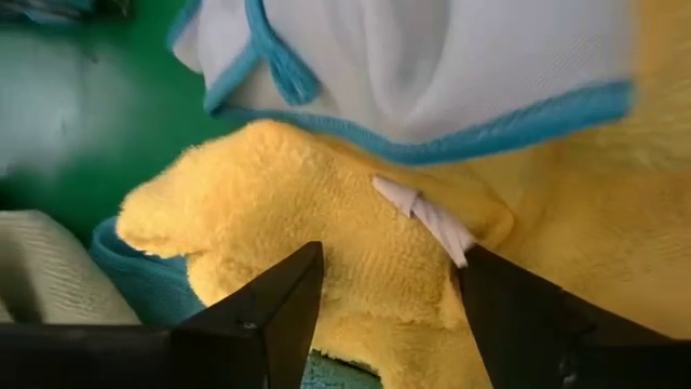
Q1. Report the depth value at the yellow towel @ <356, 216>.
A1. 10.7 cm

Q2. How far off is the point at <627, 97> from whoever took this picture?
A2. 5.4 cm

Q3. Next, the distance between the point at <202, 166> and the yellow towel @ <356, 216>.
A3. 5.4 cm

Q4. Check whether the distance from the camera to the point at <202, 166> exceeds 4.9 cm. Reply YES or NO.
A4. YES

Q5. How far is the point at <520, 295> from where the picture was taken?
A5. 7.1 cm

